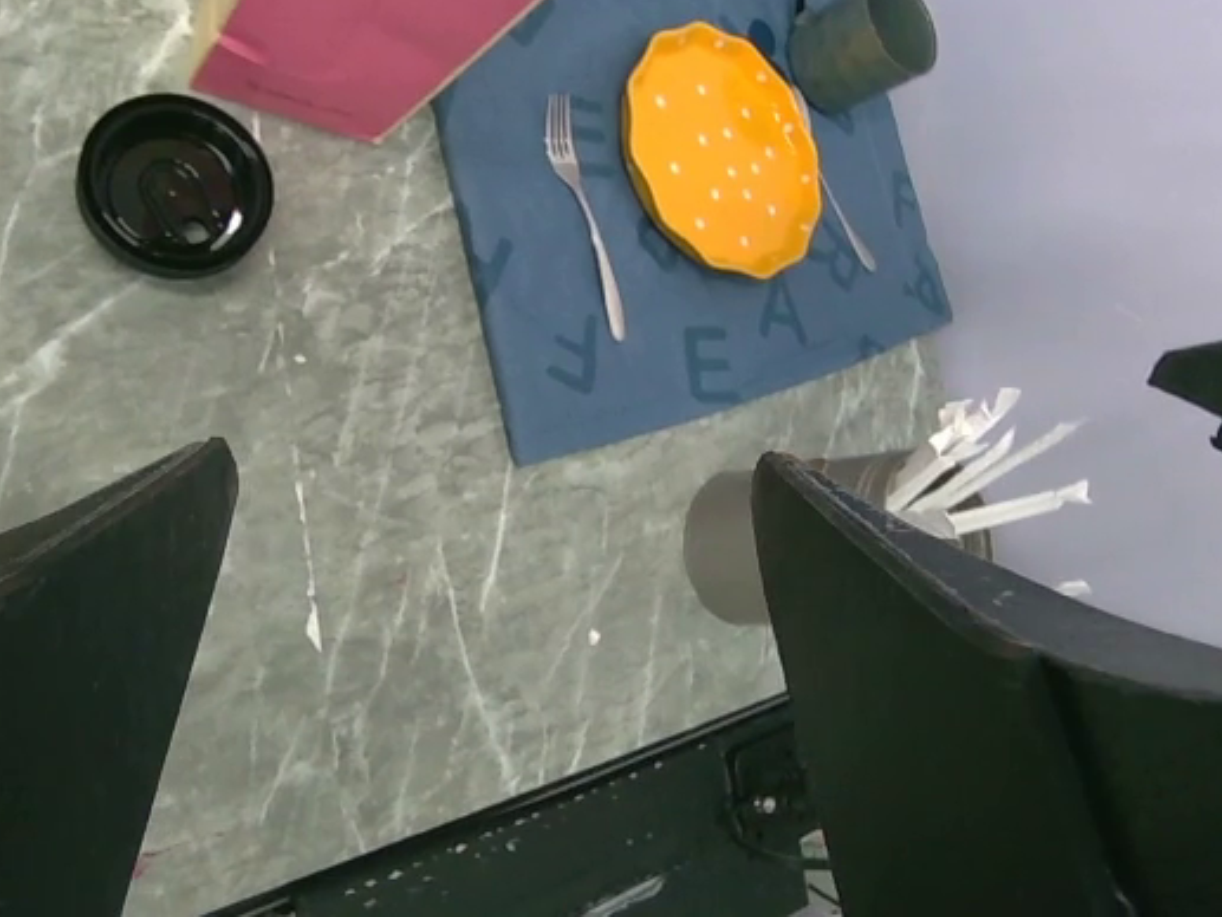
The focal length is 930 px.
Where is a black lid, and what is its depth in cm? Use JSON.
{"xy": [176, 178], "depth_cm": 45.9}
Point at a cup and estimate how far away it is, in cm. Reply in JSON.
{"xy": [852, 48], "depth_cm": 73.2}
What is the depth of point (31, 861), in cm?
9.1
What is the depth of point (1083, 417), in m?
0.767
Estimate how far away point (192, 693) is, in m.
0.435
